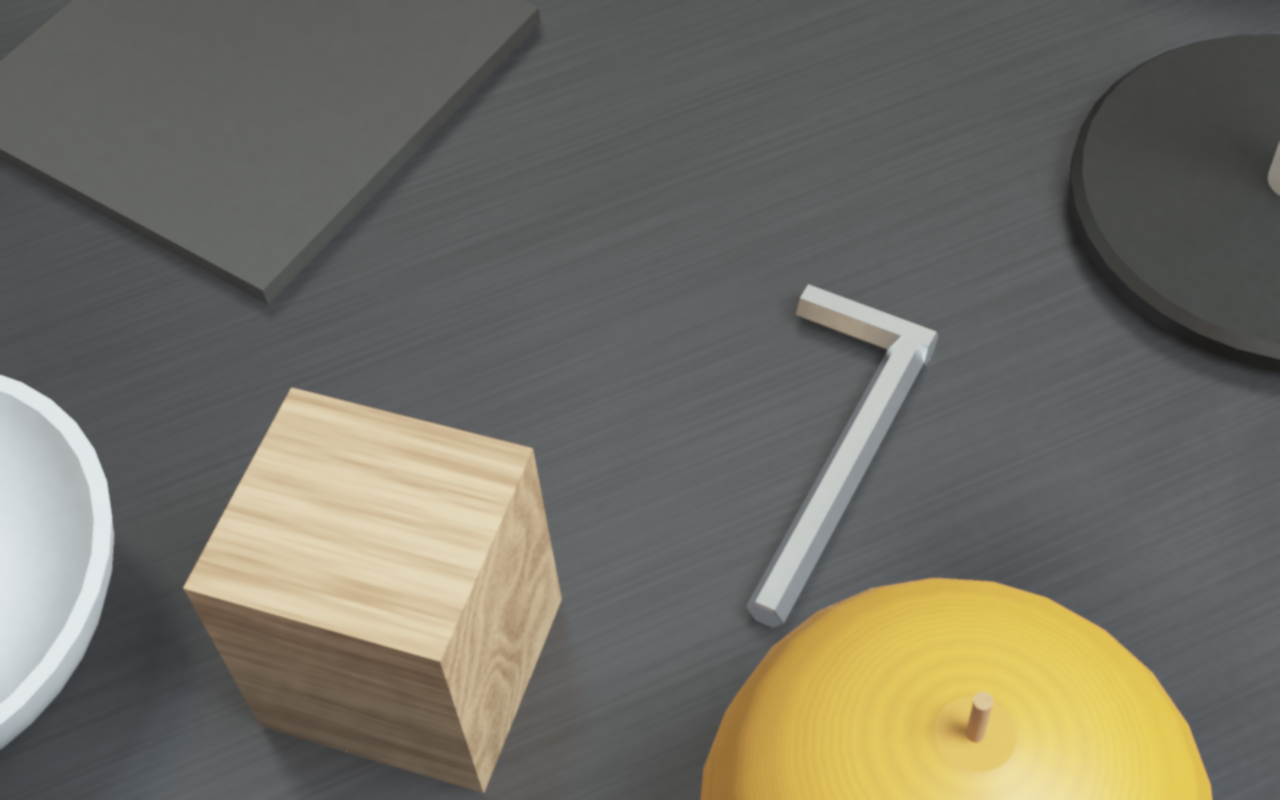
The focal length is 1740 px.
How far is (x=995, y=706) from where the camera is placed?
0.762ft

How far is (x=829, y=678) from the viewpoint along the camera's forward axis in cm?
24.2

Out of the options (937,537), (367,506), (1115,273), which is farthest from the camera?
(1115,273)

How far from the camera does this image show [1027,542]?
32.5 centimetres

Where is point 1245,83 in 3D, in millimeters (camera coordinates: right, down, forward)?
(132, -69, 379)

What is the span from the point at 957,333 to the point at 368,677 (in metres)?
0.145

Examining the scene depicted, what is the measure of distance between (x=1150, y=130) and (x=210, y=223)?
0.203 m

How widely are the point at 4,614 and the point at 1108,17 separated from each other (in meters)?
0.273

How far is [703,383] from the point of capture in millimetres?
350

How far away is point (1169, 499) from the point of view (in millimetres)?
329

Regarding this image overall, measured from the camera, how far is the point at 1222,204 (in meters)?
0.359

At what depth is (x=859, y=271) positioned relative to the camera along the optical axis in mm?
365

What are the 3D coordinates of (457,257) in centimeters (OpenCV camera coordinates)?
(-3.9, -3.1, 37.3)

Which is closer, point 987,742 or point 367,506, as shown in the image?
point 987,742

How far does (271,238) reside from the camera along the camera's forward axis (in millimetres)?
373

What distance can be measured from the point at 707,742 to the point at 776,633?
25 mm

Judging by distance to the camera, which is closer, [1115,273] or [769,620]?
[769,620]
